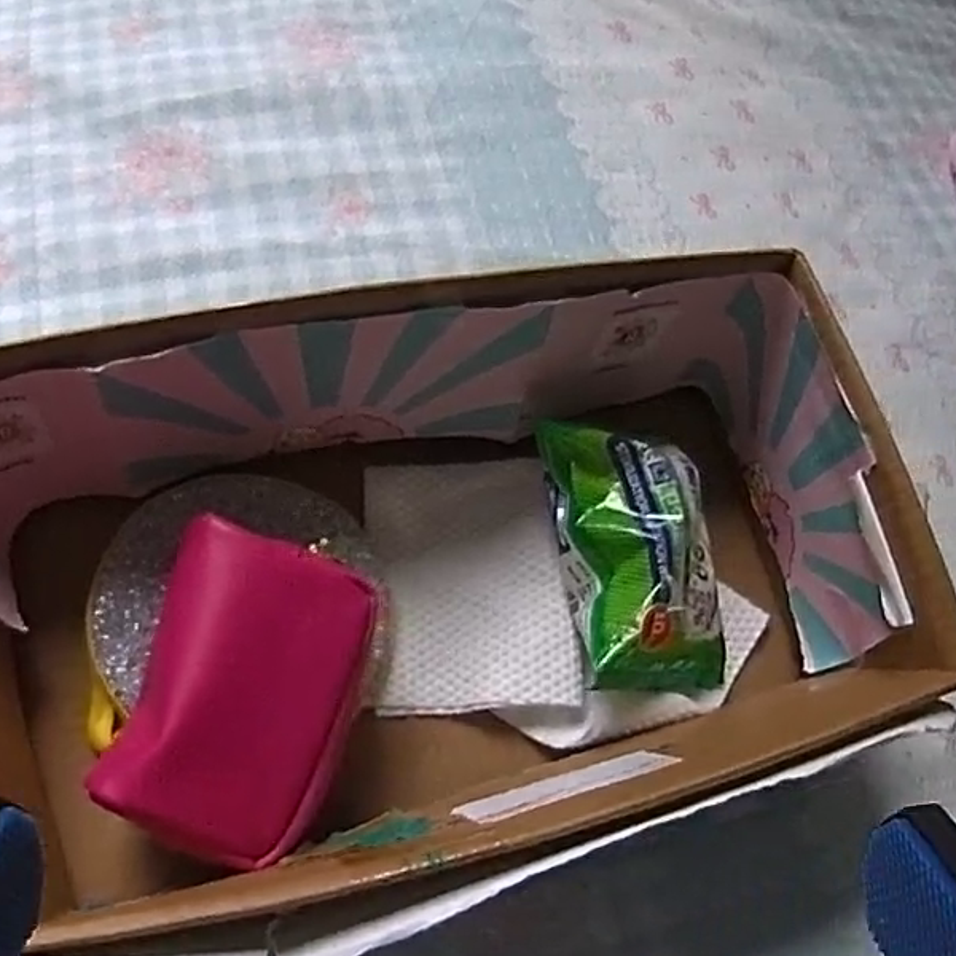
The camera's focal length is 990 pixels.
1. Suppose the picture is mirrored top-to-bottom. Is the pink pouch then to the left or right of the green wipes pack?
left
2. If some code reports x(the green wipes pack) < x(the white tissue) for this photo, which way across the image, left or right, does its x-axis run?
left
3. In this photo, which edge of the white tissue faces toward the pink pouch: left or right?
left
